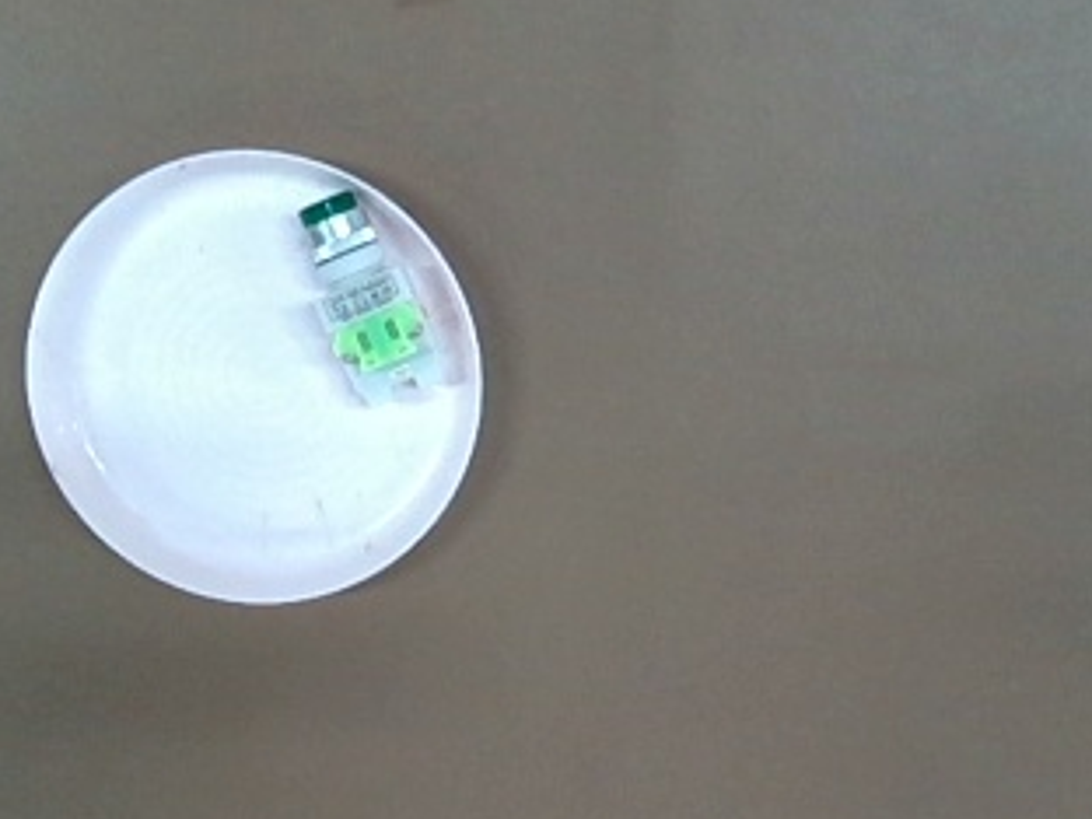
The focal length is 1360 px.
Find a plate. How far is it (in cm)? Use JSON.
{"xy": [211, 442], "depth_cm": 56.6}
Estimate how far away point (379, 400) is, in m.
0.558
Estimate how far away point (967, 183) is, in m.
0.541
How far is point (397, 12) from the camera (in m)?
0.533
